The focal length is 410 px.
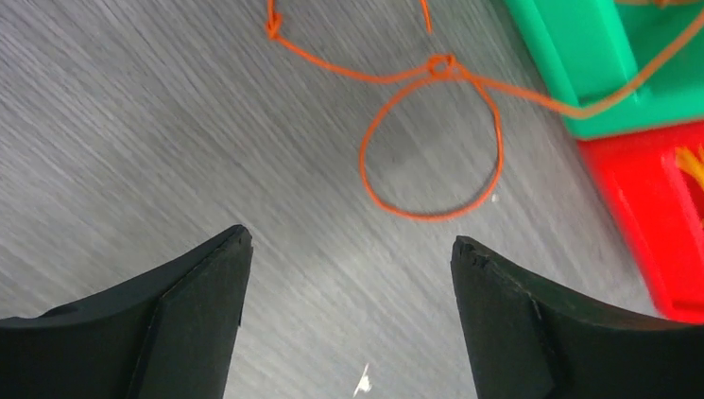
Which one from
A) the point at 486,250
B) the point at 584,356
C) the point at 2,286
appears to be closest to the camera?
the point at 584,356

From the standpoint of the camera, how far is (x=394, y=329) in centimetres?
21.8

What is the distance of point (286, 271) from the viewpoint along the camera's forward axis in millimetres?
198

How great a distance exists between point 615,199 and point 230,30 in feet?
0.563

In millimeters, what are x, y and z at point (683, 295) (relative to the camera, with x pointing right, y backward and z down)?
(154, -185, 45)

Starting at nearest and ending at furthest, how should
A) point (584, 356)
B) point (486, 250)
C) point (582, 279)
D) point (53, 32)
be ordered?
1. point (584, 356)
2. point (486, 250)
3. point (53, 32)
4. point (582, 279)

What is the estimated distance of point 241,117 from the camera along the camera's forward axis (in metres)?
0.169

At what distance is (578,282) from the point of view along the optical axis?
0.222 meters

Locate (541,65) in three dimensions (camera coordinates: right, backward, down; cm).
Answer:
(7.0, -14.9, -5.0)

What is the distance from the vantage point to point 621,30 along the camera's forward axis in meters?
0.129

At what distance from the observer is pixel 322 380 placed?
22.5cm

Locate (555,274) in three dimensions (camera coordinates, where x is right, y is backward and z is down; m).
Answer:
(0.110, -0.218, 0.041)

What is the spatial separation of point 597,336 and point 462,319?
0.247 feet

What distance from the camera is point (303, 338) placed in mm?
214

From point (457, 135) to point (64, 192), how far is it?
171 mm

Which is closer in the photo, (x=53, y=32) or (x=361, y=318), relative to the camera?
(x=53, y=32)

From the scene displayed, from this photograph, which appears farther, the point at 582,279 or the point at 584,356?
the point at 582,279

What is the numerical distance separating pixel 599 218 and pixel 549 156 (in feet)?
0.160

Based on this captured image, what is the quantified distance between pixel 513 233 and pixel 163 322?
0.171 meters

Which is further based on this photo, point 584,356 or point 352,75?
point 352,75

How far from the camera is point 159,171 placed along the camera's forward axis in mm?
173

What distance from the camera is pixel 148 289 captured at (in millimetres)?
91

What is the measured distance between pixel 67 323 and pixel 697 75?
0.176m
